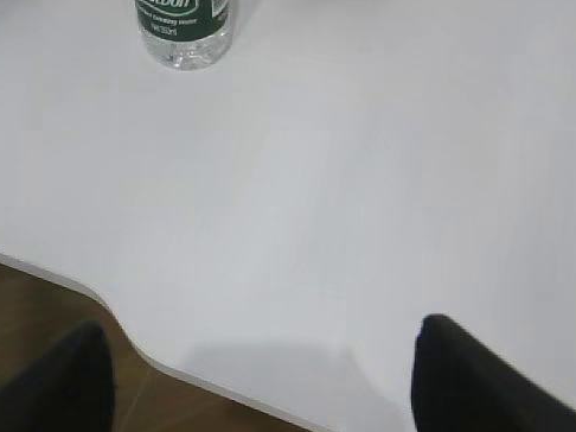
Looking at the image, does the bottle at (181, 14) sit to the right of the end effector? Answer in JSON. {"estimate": false}
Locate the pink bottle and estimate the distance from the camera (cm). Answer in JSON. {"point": null, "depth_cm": null}
